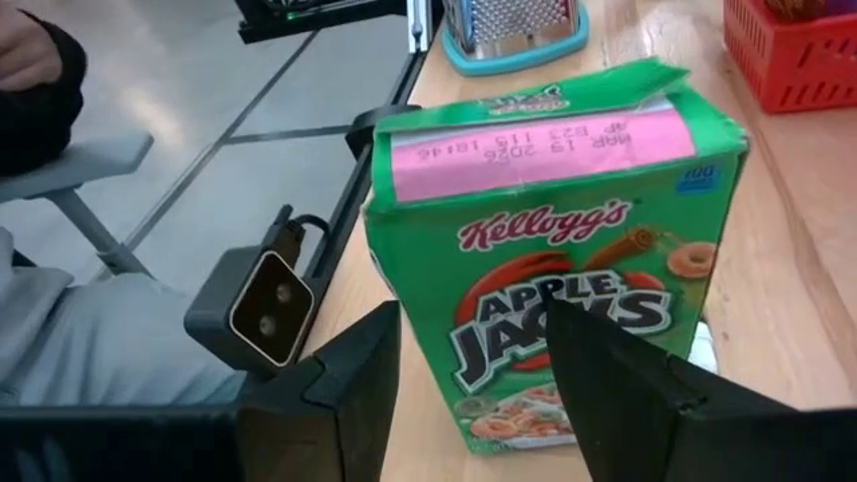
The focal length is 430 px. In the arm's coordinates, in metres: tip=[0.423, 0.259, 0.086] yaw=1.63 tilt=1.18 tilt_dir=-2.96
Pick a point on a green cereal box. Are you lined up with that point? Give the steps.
Green cereal box: at (563, 268)
Going straight down, the gripper lands at: (474, 317)
Error right in the picture ≈ 0.023 m
Error up in the picture ≈ -0.002 m
Picture right, in the arm's axes = (cos(yaw), sin(yaw)) = (cos(1.63), sin(1.63)) = (-0.059, 0.998)
Picture up, in the arm's axes = (-sin(yaw), cos(yaw)) = (-0.998, -0.059)
Move = error right × picture right + error up × picture up = 0.023 × (-0.059, 0.998) + (-0.002) × (-0.998, -0.059) = (0.001, 0.023) m
Goal = tip + move = (0.423, 0.259) + (0.001, 0.023) = (0.424, 0.282) m
Distance to move = √(0.001² + 0.023²) = 0.023 m
Lined up (within 0.02 m)? 0.023 ≥ 0.02, so no
